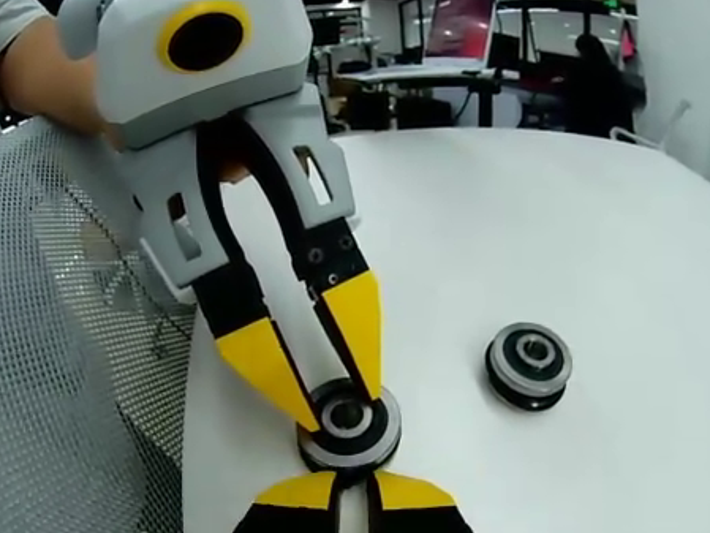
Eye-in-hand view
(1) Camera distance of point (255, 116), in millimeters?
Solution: ~110 mm.
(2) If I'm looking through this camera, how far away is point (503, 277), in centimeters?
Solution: ~20.8 cm.
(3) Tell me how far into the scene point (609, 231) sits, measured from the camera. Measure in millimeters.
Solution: ~258 mm.
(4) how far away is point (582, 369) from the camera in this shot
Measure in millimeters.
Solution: ~143 mm.
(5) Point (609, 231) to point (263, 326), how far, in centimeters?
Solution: ~32.3 cm.
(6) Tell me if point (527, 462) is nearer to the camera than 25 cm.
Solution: Yes.
